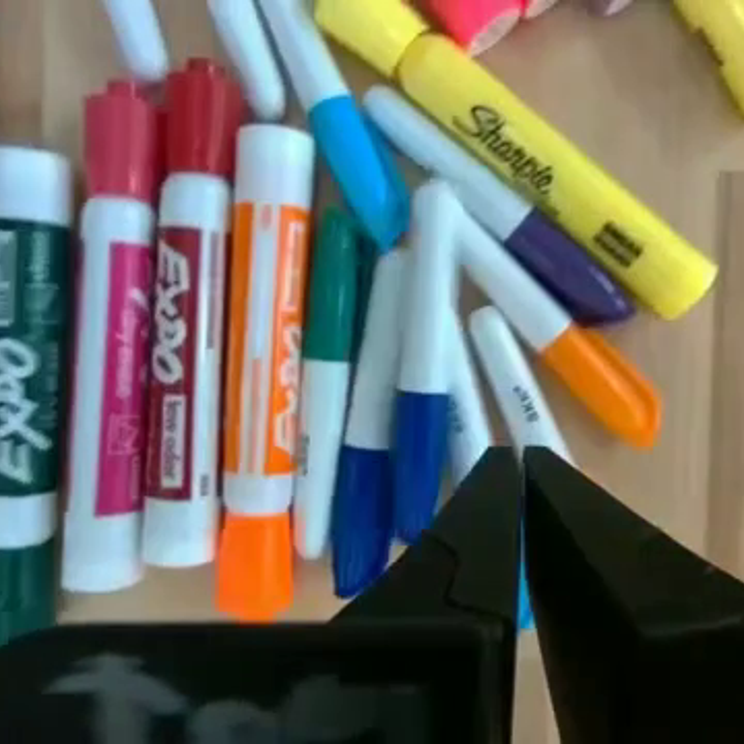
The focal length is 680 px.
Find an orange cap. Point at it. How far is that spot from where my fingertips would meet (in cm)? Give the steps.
Where the fingertips would meet: at (535, 487), depth ≈ 10.9 cm
Orange cap: at (602, 379), depth ≈ 17.7 cm
Forward = object depth - fingertip depth = 17.7 - 10.9 = 6.8 cm
Right of the fingertips ≈ 2.4 cm
Down from the fingertips ≈ -1.7 cm
Total distance = √(forward² + right² + down²) = √(6.8² + 2.4² + (-1.7)²) = 7.4 cm
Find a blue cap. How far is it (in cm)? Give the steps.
Location: (362, 503)
Opposite edges: (331, 521), (391, 521)
Size in the image = 391 - 331 = 60 px
True size ≈ 1.5 cm
Depth = focal length · true size / size in the image = 680 · 1.5 / 60 = 17.0 cm
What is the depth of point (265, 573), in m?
0.164
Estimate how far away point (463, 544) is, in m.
0.073
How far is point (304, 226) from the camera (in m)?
0.169
